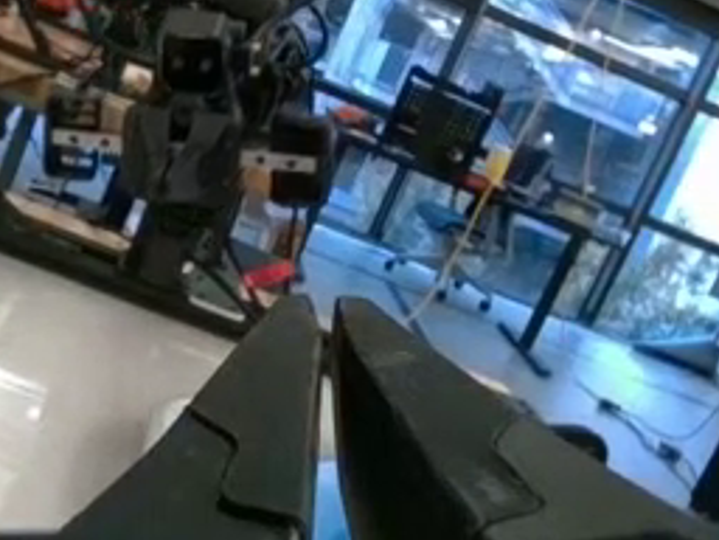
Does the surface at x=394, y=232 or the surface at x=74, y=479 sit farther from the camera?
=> surface at x=394, y=232
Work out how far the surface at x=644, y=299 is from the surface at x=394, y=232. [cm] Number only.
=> 138.4
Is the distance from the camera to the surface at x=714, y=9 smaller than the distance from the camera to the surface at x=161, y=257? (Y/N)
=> N
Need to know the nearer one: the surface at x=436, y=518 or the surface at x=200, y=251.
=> surface at x=436, y=518
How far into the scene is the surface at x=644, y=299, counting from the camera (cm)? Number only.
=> 482.3
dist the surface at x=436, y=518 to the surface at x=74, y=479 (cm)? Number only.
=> 43.1
